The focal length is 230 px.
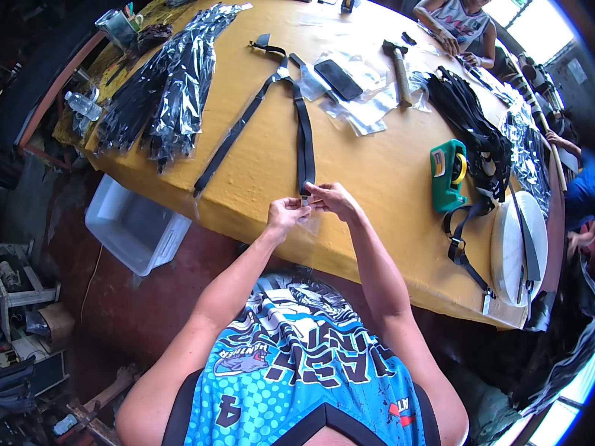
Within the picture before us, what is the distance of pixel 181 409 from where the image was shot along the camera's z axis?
13.1cm

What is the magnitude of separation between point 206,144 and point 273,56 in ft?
1.236

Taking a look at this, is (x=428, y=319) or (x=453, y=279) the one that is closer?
(x=453, y=279)

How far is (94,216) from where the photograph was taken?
88.3cm

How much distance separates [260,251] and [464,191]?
661 millimetres

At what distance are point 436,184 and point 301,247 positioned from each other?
0.430 metres

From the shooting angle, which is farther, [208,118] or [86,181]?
[86,181]

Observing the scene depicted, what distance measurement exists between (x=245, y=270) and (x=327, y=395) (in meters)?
0.273

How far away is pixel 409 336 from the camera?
0.922 ft

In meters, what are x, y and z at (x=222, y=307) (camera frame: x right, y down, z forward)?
(-0.126, 0.143, 0.355)

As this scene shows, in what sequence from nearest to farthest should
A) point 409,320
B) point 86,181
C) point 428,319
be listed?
point 409,320 < point 86,181 < point 428,319

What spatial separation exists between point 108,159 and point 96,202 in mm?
594

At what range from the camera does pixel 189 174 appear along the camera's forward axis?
555mm

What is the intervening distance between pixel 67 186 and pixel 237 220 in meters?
1.613

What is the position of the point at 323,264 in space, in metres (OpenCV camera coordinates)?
(0.070, 0.111, 0.612)

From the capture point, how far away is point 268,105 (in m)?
0.587

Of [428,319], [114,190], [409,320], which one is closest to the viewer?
[409,320]

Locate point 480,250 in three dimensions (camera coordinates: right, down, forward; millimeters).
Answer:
(611, 83, 576)

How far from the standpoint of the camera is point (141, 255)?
104.4cm

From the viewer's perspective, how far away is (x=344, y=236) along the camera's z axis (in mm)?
568

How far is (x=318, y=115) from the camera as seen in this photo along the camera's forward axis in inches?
23.43

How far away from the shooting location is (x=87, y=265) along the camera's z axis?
1062 millimetres
